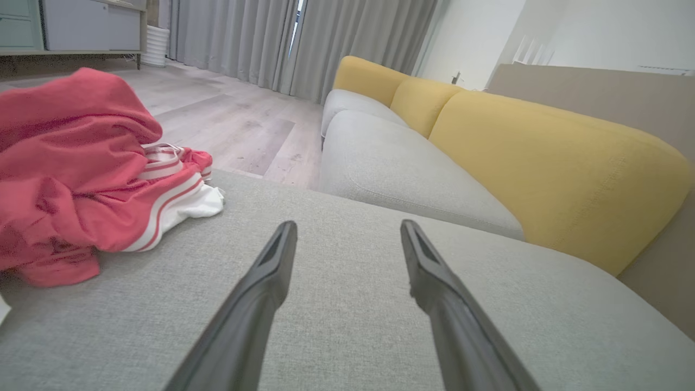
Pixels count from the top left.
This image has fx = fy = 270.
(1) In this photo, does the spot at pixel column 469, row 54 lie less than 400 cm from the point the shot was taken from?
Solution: Yes.
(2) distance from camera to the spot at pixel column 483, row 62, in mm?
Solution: 1810 mm.
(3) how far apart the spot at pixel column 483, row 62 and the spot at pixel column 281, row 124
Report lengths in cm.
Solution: 154.3 cm.
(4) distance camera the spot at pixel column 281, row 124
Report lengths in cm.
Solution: 212.6 cm.
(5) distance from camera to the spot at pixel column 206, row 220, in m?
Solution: 0.293 m.
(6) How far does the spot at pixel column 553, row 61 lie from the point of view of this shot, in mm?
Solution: 1564 mm.
